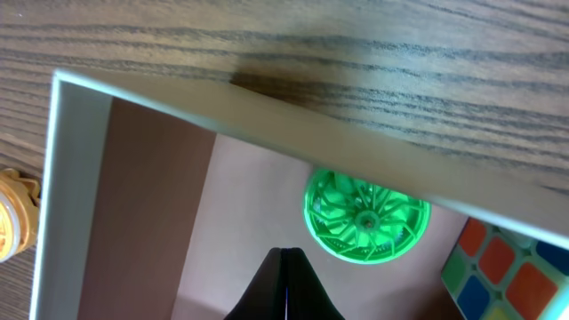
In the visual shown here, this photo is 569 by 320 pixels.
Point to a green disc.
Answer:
[364, 218]

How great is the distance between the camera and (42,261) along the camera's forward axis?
0.208 ft

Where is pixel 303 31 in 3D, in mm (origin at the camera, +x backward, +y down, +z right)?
(-132, -58, 10)

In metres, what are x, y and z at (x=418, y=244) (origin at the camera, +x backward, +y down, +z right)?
(-0.142, 0.043, 0.067)

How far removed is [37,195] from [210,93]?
0.153 meters

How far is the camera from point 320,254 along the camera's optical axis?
0.152 m

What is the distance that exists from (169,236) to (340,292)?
9.4 centimetres

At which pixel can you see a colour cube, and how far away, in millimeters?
[498, 271], 107 millimeters

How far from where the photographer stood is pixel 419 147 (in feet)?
0.436

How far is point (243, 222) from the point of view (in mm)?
155

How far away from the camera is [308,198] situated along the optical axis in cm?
12.3

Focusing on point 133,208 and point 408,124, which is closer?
point 133,208

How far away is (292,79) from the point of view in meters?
0.137

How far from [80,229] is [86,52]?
122 millimetres

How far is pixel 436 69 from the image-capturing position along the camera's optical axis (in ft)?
0.412

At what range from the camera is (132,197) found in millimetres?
89

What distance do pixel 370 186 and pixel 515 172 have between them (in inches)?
2.75

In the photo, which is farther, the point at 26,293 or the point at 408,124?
the point at 26,293

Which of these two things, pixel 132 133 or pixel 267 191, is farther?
pixel 267 191
